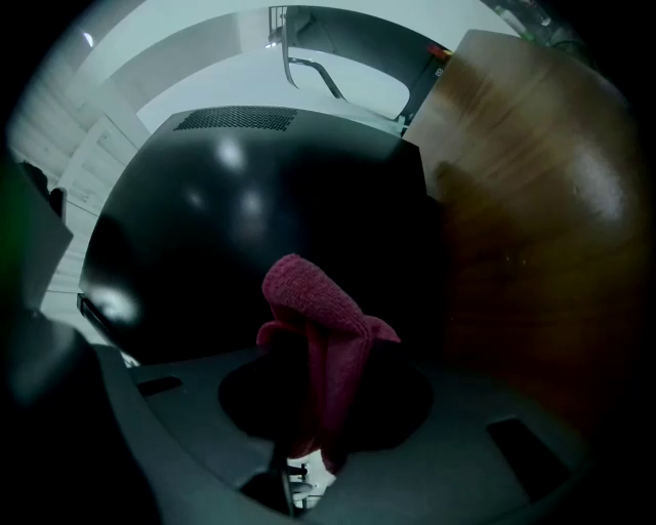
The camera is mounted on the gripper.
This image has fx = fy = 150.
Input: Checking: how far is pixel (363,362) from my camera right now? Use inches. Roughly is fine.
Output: About 3 in.
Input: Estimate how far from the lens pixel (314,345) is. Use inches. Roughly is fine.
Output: About 3 in.
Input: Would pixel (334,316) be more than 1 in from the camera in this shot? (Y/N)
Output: Y.
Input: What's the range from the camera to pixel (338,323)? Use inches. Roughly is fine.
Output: About 3 in.
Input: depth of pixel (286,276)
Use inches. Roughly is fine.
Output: About 3 in.
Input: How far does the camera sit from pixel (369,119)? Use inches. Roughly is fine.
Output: About 35 in.
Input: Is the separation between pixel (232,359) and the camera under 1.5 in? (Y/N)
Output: N.
